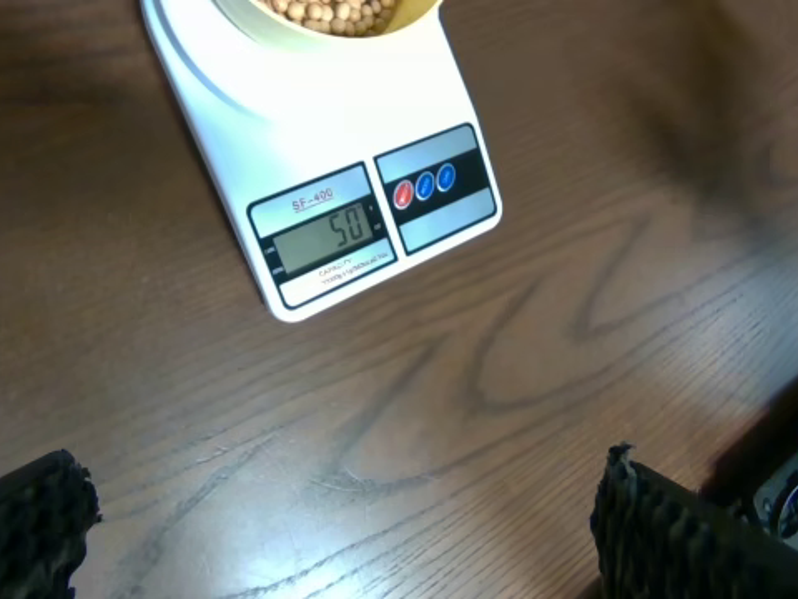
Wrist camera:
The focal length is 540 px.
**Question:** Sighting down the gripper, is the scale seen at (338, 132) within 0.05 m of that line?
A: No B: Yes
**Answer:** B

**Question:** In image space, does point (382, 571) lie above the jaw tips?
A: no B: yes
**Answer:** A

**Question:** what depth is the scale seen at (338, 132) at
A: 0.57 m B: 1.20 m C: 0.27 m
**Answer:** C

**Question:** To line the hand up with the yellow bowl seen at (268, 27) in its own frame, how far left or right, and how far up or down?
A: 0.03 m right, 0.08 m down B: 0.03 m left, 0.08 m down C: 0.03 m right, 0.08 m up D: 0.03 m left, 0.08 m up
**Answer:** D

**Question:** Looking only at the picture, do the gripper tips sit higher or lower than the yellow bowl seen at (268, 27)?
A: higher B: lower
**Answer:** B

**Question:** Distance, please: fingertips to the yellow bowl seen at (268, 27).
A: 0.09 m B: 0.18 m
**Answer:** B

